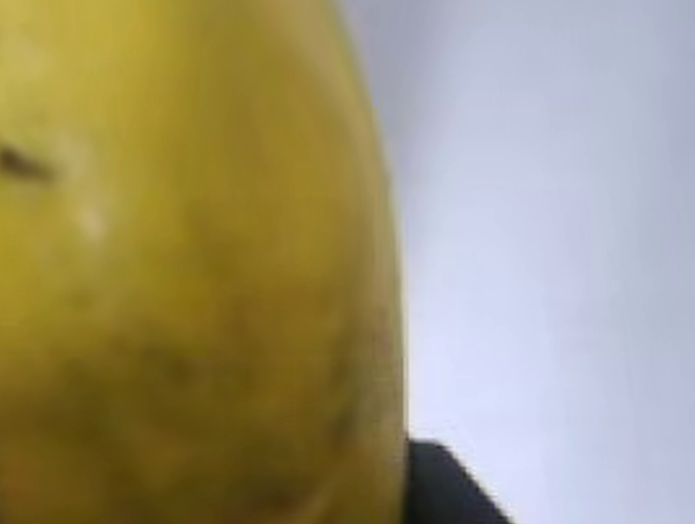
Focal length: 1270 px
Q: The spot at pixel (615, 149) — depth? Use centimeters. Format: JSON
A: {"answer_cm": 23.8}
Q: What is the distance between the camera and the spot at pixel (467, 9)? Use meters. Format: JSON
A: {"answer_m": 0.235}
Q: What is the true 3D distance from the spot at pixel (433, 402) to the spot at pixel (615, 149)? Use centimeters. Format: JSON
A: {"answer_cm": 5.8}
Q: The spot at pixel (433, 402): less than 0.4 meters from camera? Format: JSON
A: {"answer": true}
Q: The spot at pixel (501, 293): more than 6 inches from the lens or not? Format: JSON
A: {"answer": true}
